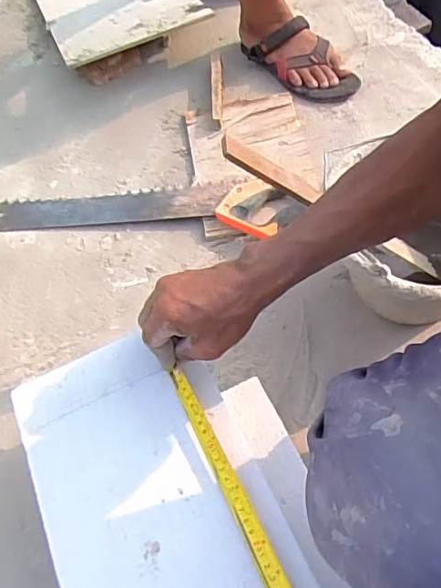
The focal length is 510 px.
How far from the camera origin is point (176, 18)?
104.1cm

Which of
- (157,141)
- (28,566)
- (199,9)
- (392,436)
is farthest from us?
(199,9)

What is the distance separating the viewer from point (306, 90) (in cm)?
95.4

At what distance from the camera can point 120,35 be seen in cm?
105.0

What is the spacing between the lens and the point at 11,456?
65.8 cm

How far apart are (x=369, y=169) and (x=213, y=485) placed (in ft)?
1.015

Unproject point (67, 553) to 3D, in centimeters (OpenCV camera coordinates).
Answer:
(-13.5, 23.1, 44.9)

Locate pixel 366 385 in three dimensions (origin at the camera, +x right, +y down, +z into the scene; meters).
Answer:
(0.076, 0.048, 0.260)

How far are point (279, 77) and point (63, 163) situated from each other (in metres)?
0.435

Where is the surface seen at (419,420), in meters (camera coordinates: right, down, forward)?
(0.089, 0.056, 0.221)

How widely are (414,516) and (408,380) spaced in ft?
0.231

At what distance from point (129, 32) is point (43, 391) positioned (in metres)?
0.809

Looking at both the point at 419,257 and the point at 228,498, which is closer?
the point at 228,498

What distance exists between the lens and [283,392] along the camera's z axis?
67.6cm

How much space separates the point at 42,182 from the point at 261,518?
28.28 inches

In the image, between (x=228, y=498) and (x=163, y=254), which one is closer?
(x=228, y=498)

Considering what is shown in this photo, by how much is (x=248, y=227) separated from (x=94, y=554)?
502mm

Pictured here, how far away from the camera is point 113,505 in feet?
1.538

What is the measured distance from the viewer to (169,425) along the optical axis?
0.500 m

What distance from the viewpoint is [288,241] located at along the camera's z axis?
43.4 centimetres

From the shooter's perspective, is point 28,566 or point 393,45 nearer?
point 28,566

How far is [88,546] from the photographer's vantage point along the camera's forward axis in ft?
1.478

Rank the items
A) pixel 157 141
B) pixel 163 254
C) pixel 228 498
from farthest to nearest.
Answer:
pixel 157 141 > pixel 163 254 > pixel 228 498
